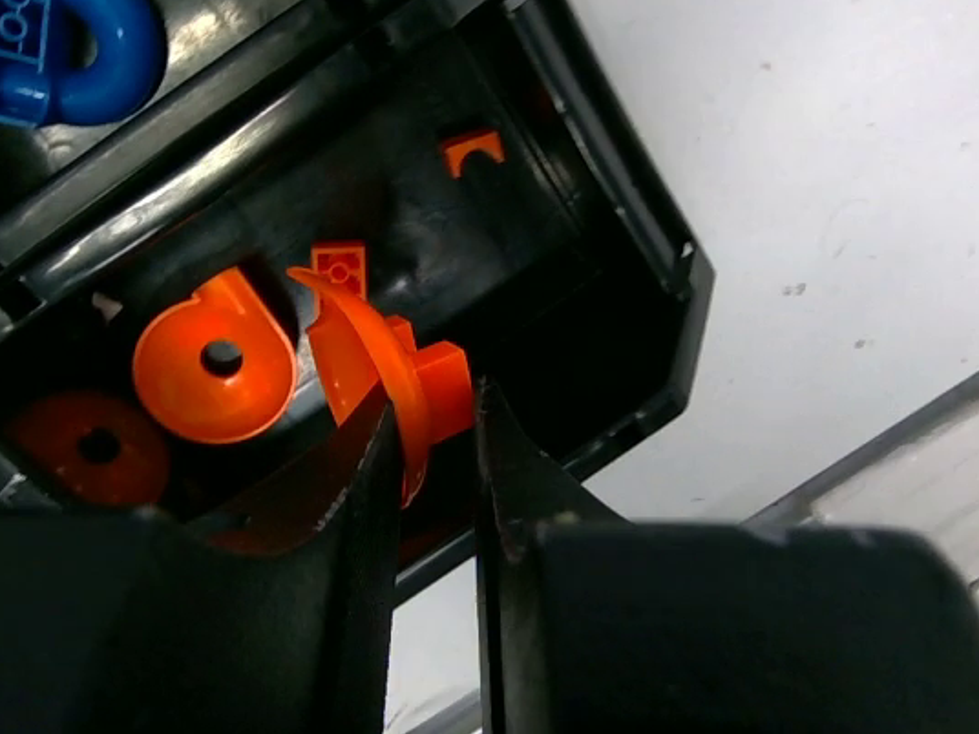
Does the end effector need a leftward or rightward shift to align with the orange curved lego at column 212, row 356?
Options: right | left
left
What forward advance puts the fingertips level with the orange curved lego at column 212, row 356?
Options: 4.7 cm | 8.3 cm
4.7 cm
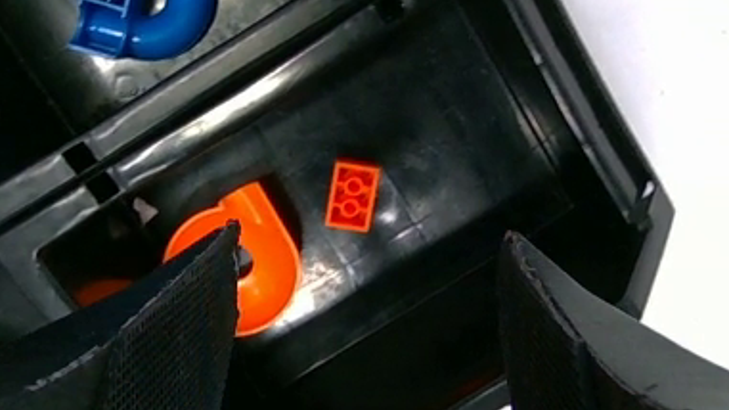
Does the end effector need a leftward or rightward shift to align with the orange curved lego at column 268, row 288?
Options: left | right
left
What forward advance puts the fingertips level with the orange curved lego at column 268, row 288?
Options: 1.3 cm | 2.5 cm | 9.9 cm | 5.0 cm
5.0 cm
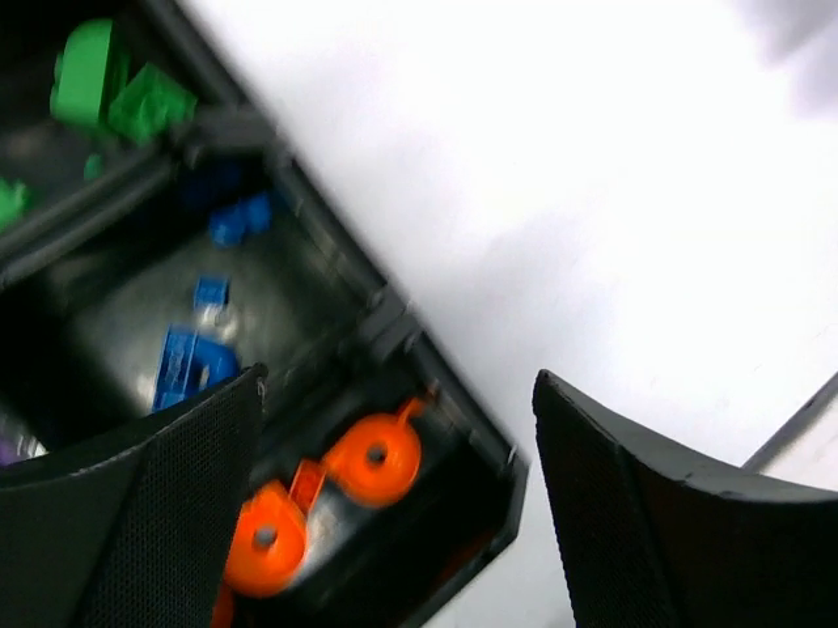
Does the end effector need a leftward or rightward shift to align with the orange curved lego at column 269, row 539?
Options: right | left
left
